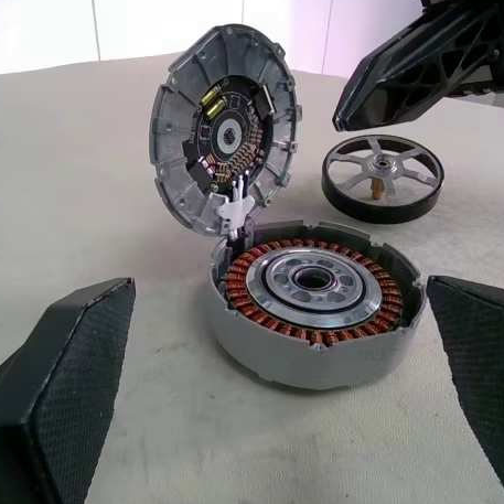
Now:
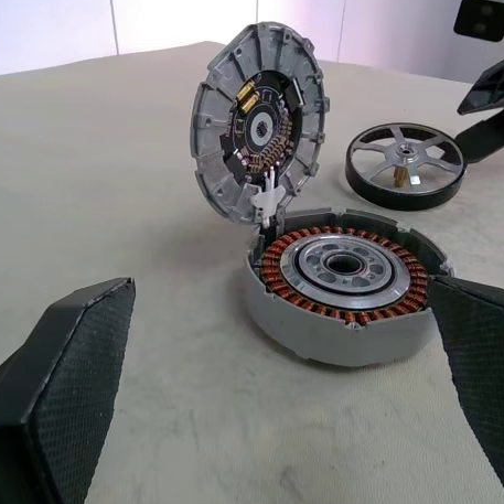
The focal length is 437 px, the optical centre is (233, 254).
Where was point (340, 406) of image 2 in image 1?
[303, 433]
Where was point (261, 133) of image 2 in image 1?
[229, 141]
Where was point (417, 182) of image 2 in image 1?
[393, 195]
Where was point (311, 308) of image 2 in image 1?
[275, 326]
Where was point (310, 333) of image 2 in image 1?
[274, 353]
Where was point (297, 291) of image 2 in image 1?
[262, 308]
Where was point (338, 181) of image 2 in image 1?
[313, 193]
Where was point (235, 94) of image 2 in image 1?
[199, 98]
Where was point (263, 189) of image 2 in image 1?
[230, 199]
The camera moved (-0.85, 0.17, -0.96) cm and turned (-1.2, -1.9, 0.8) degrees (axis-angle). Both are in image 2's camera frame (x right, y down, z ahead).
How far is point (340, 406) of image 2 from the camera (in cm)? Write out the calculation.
In image 1: (303, 433)
Lens distortion: small
Without the rotation = (303, 433) rotated by (1.2, 1.9, -0.8) degrees = (320, 422)
Disparity in x = 320 - 340 = -20 px
Pixels from centre = 320 - 233 = 87 px
Depth = (focal length * move right - pixels from centre * move ahead) / disparity = (437 * (-0.85) - 87 * (-0.96)) / (-20) = (-371.45 - (-83.52)) / (-20) = -287.93 / (-20) = 14.4 cm
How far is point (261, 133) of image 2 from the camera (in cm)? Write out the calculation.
In image 1: (229, 141)
Lens distortion: small
Without the rotation = (229, 141) rotated by (1.2, 1.9, -0.8) degrees = (242, 131)
Disparity in x = 242 - 261 = -19 px
Pixels from centre = 242 - 233 = 9 px
Depth = (focal length * move right - pixels from centre * move ahead) / disparity = (437 * (-0.85) - 9 * (-0.96)) / (-19) = (-371.45 - (-8.64)) / (-19) = -362.81 / (-19) = 19.1 cm
